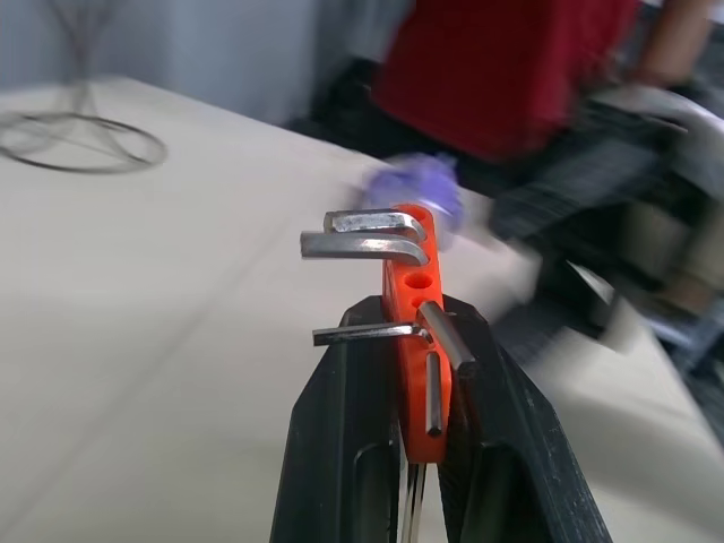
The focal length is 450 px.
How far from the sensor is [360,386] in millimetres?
65

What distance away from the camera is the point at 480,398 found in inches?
2.47

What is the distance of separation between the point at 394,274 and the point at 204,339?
0.755 feet

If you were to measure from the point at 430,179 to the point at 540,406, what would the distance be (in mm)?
432

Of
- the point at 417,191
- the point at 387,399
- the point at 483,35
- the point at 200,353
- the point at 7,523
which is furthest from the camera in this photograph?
the point at 483,35

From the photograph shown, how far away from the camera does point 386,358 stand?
70mm

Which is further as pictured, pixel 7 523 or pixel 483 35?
pixel 483 35

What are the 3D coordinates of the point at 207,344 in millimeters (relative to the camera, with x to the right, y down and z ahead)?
(-98, 45, 280)

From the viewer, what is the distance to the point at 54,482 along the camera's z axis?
0.645ft

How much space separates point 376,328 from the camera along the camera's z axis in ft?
0.237

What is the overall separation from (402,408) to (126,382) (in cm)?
22.6

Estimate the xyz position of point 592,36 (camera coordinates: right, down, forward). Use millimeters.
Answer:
(435, -450, 833)

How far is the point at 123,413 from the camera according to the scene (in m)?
0.230

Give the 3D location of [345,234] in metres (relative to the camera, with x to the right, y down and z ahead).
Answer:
(-0.003, -0.007, 0.077)

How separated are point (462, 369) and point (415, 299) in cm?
1.7

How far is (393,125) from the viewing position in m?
0.881

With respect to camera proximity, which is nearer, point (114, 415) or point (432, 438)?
point (432, 438)

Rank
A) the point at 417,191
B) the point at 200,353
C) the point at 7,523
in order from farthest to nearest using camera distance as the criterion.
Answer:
the point at 417,191
the point at 200,353
the point at 7,523

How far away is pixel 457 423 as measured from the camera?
0.063 m

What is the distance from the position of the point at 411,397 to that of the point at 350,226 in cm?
3.4

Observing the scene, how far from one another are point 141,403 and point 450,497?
0.217 meters

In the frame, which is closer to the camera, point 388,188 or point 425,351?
point 425,351

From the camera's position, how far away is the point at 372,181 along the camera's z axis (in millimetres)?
492
